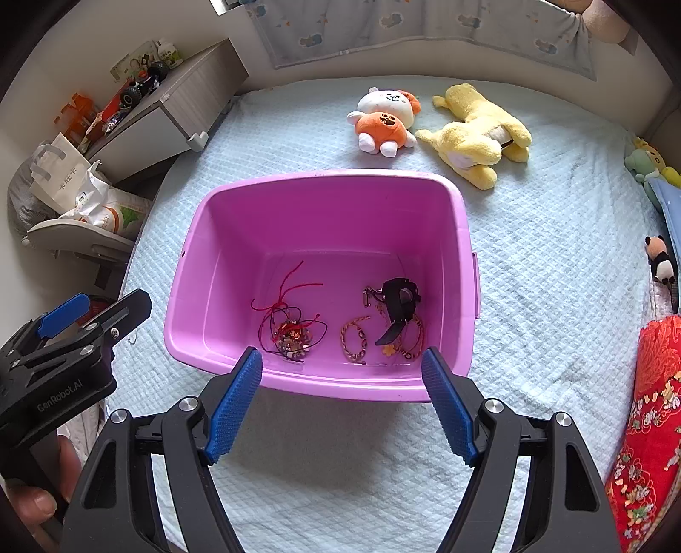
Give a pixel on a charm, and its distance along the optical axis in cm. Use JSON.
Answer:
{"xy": [292, 332], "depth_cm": 43.5}

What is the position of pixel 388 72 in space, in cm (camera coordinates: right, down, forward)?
(15.8, -73.8, 64.4)

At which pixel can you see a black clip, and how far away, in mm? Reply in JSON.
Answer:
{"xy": [398, 304], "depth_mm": 386}

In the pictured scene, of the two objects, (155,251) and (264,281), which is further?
(155,251)

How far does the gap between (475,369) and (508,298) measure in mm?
137

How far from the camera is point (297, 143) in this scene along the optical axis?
1.933ft

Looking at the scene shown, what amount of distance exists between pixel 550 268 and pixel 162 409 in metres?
0.876

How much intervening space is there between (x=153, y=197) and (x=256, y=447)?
94.1 centimetres

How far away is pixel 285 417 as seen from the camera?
405 mm

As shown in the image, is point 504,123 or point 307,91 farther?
point 307,91

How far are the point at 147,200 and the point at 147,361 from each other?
24.00 inches

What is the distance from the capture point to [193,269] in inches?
12.89

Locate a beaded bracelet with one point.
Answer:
[353, 338]

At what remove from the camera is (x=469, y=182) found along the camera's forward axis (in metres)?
0.470

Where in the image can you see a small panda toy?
[660, 260]

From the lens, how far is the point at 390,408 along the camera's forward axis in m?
0.381

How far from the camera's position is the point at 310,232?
0.429 m

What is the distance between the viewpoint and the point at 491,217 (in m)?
0.438

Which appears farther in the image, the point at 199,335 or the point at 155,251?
the point at 155,251

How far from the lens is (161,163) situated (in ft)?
2.465

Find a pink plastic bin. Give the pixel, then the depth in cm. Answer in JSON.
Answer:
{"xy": [332, 175], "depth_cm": 30.3}

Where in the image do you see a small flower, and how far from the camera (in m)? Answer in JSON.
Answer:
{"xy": [389, 349], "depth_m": 0.410}

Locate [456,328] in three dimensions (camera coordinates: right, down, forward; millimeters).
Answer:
(111, 37, 237)
